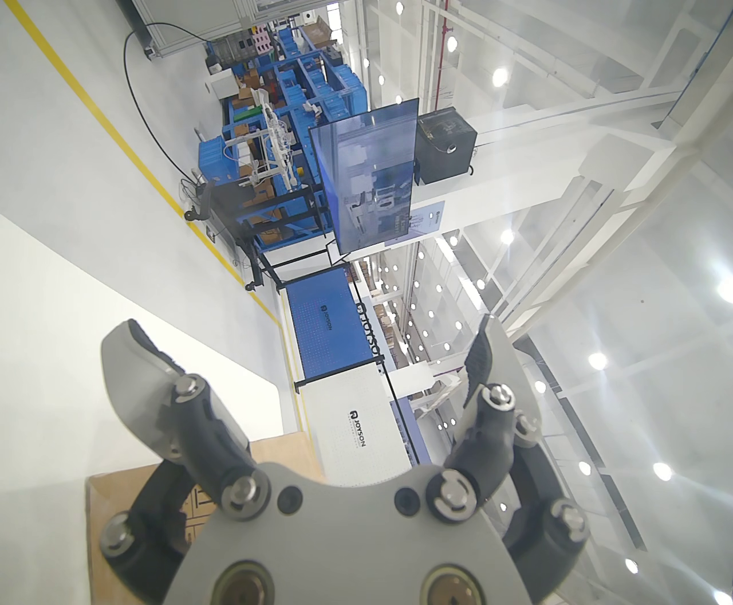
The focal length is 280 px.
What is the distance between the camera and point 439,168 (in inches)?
129.90

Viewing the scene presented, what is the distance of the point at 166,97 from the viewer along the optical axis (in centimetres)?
220.2

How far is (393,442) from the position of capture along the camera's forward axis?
2.932 m

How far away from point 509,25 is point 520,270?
3902 millimetres

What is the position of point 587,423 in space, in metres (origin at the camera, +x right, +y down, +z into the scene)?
(4.628, 2.250, 5.057)

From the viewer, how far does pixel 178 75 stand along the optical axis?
2587mm

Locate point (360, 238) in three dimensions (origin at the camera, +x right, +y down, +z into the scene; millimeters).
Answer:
(112, -761, 3008)

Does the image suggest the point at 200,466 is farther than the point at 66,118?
No

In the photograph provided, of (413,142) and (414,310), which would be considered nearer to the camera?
(413,142)

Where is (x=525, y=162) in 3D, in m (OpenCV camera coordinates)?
(2.246, -1.851, 3.392)

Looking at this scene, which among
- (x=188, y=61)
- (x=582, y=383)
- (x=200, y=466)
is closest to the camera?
(x=200, y=466)

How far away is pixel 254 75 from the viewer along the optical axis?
13.160 feet

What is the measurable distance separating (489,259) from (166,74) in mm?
5771

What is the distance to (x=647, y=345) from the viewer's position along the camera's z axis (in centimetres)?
395.7

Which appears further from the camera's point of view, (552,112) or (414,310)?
(414,310)

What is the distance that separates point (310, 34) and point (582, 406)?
27.767 ft

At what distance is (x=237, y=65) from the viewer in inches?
159.71

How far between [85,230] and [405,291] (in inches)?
226.79

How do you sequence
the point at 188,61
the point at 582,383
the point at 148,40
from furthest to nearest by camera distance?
the point at 582,383, the point at 188,61, the point at 148,40

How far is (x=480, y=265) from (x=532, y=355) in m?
2.333

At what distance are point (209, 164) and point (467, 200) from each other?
306.0 cm

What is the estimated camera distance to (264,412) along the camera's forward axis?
77.8 centimetres

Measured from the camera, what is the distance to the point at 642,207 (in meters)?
3.721
